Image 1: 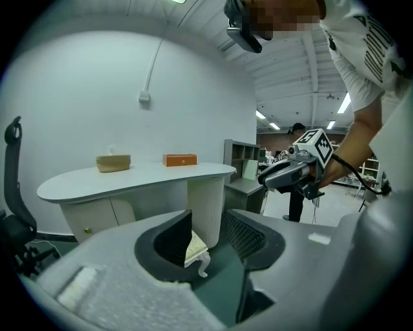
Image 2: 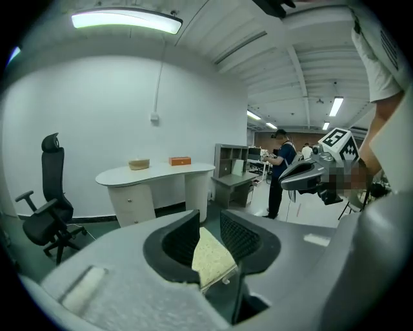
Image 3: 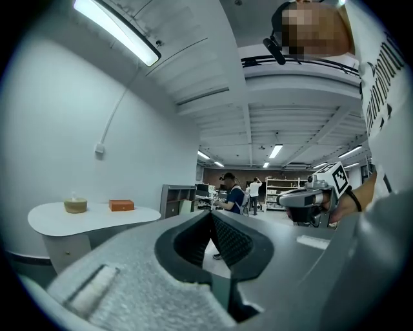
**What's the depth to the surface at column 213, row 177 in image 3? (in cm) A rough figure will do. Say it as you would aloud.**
Five hundred seventy-five centimetres.

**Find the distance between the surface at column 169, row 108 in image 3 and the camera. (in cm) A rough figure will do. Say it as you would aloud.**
One hundred fifty-nine centimetres.

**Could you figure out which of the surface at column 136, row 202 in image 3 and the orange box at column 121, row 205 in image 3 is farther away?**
The surface at column 136, row 202 in image 3.

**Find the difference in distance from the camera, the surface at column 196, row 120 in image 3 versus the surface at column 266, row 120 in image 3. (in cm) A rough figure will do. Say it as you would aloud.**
Forty centimetres.

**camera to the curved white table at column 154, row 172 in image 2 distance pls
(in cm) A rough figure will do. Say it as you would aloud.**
Seventy-nine centimetres.

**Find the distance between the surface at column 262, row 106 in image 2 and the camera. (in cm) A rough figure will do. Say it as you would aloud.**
Three hundred ten centimetres.

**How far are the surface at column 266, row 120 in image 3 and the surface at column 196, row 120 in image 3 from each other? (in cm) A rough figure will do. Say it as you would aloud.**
One hundred seventy-two centimetres.

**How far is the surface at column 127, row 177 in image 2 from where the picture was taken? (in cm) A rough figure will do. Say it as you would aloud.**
Sixty-two centimetres.

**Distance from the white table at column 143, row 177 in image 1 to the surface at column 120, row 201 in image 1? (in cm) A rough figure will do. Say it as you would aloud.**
Seventeen centimetres.

